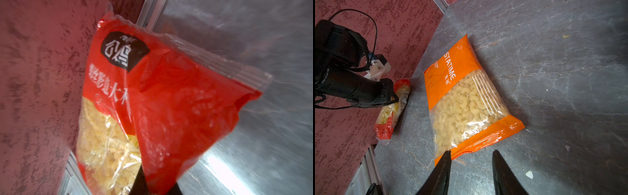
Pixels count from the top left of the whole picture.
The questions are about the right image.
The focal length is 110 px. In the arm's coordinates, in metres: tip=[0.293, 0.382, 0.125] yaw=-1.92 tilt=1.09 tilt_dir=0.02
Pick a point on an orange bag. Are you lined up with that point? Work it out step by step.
Orange bag: pixel (464, 101)
Where the gripper would land if it went straight down: (509, 158)
Gap right in the image ≈ -0.059 m
Gap up in the image ≈ 0.095 m
Image right, in the arm's axes = (cos(yaw), sin(yaw)) = (cos(-1.92), sin(-1.92)) = (-0.342, -0.940)
Image up, in the arm's axes = (-sin(yaw), cos(yaw)) = (0.940, -0.342)
Move = gap right × image right + gap up × image up = -0.059 × (-0.342, -0.940) + 0.095 × (0.940, -0.342) = (0.109, 0.023) m
Target = tip + move = (0.293, 0.382) + (0.109, 0.023) = (0.402, 0.405) m
Distance to move = √(0.109² + 0.023²) = 0.111 m
Lined up (within 0.02 m)? 0.111 ≥ 0.02, so no
